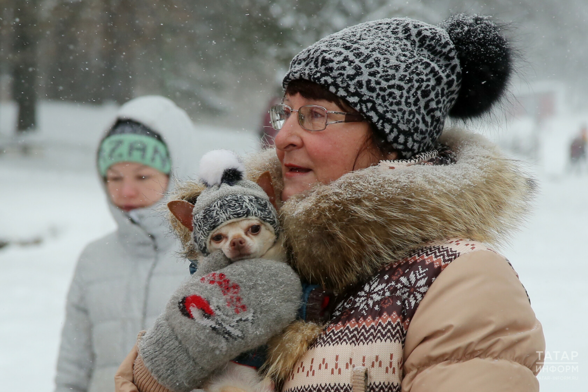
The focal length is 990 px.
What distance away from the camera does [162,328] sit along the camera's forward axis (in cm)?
255

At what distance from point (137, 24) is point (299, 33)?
986 cm

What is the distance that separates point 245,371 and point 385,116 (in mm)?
908

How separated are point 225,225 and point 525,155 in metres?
20.7

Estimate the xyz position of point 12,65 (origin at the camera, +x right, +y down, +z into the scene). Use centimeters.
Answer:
(-710, -329, 2509)

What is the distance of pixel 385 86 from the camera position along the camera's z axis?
3.00m

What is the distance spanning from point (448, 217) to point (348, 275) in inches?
11.9

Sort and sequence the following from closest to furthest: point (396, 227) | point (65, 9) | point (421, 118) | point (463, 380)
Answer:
point (463, 380)
point (396, 227)
point (421, 118)
point (65, 9)

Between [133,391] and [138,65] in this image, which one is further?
[138,65]

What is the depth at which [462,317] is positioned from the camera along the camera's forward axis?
2.24m

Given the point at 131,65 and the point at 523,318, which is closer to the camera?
the point at 523,318

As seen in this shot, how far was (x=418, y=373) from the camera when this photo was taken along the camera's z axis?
7.51ft

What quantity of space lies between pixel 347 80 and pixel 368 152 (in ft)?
0.91

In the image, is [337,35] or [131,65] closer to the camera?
[337,35]

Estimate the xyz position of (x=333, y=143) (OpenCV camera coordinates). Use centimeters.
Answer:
(12, -16, 307)

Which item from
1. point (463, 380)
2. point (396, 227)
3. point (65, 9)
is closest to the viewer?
point (463, 380)

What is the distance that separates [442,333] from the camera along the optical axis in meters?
2.26

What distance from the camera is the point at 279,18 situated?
51.0ft

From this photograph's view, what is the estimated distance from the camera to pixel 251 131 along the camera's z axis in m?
26.7

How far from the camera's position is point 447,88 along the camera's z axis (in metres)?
3.20

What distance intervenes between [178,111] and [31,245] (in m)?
9.88

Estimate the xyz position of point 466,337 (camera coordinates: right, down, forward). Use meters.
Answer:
(0.39, 0.32, 2.23)

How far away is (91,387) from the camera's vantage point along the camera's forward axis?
489 cm
